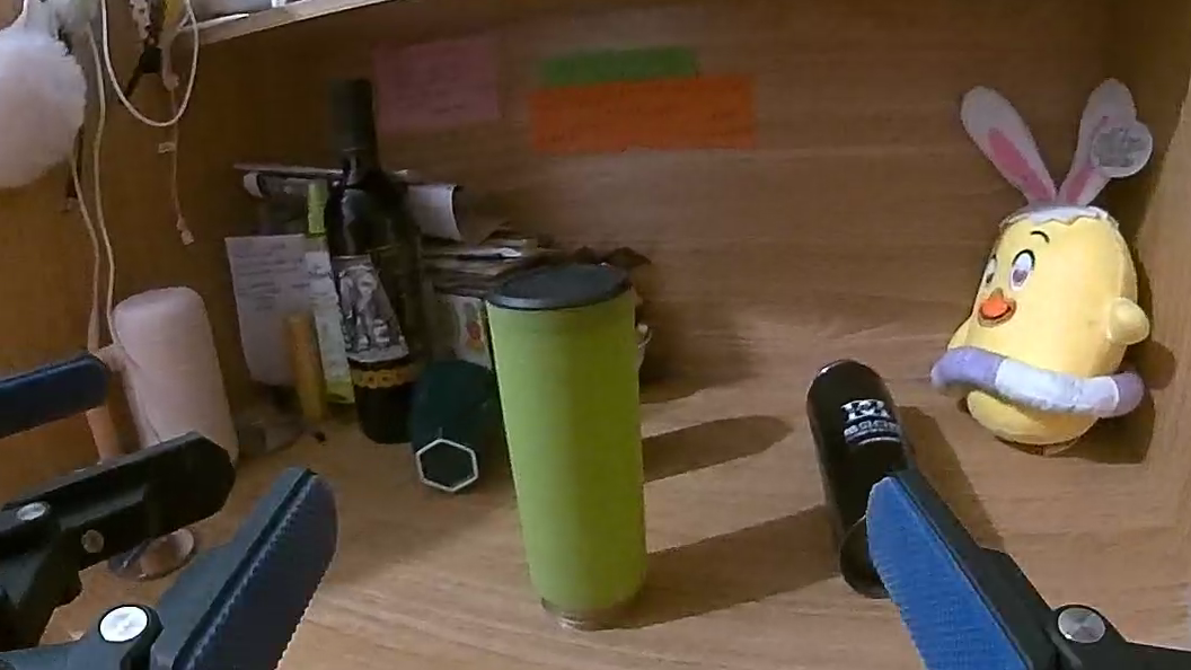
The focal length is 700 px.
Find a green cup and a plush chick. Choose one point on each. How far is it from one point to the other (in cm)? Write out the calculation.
Green cup: at (564, 323), depth ≈ 28.2 cm
Plush chick: at (1059, 308), depth ≈ 39.0 cm
Offset across the image ≈ 32.1 cm
Depth offset = 39.0 - 28.2 = 10.8 cm
Total distance = √(offset across the image² + depth offset²) = √(32.1² + 10.8²) = 33.9 cm
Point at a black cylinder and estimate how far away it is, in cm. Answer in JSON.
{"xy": [852, 415], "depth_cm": 41.2}
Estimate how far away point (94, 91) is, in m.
0.425
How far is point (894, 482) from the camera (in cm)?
10.4
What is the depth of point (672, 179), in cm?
61.5
